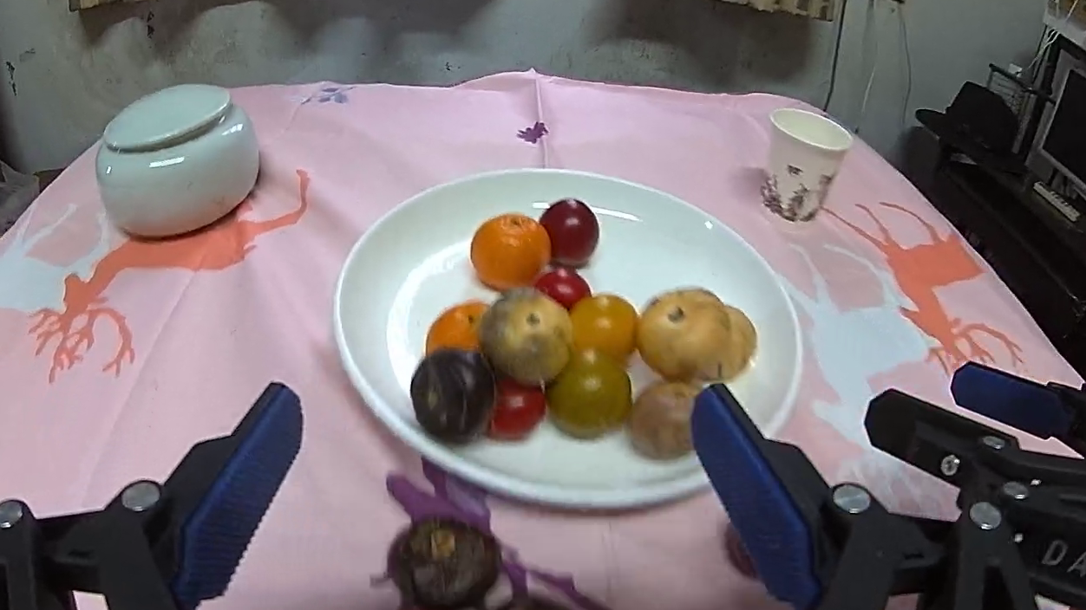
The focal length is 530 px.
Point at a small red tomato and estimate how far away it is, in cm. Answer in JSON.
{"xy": [573, 228], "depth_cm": 32.1}
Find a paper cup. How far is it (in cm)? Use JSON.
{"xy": [809, 146], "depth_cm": 34.1}
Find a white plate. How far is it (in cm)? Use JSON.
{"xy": [409, 267], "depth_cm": 31.9}
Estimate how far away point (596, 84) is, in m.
0.59
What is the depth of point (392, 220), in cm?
32.5
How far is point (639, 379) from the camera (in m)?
0.26
